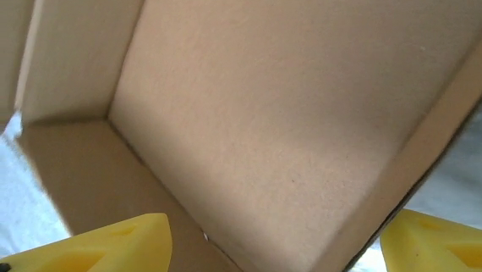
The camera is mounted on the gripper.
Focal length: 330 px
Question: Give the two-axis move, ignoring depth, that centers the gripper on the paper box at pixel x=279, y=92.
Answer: Right 0.3cm, then up 1.4cm

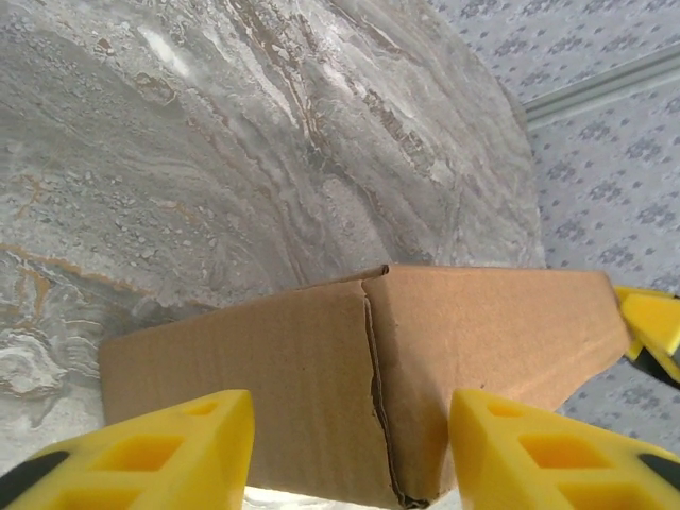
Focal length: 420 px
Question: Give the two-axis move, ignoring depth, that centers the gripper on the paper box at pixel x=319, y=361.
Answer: Left 0.8cm, then up 0.3cm

